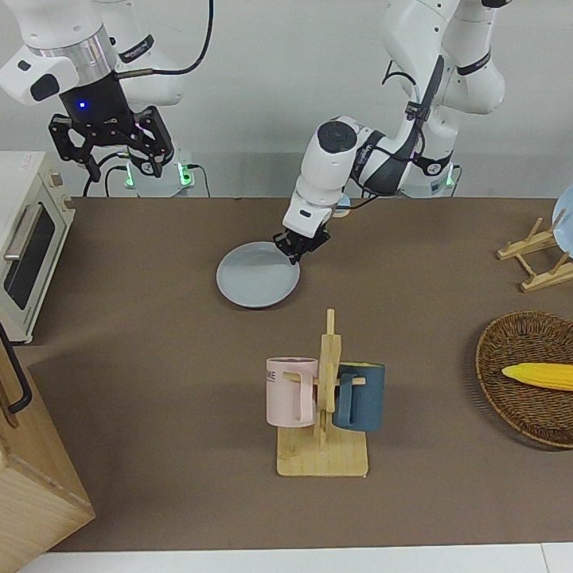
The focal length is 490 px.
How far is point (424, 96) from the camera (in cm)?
85.5
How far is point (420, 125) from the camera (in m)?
0.870
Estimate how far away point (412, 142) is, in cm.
87.7
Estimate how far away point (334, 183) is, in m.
0.861
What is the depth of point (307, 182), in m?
0.880
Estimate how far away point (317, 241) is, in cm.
106.5
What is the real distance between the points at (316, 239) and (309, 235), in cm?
16.4
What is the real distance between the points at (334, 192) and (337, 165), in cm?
6.9
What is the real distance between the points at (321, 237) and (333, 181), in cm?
21.4
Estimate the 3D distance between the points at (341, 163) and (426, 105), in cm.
18.9
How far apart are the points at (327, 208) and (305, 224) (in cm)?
5.3
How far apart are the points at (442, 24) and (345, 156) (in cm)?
28.0
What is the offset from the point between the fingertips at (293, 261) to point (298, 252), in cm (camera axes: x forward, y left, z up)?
-3.5, -1.3, 1.8
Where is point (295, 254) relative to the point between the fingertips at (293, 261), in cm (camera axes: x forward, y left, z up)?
-4.5, -0.6, 1.3
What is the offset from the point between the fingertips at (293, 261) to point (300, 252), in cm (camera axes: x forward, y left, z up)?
-4.1, -1.6, 1.7
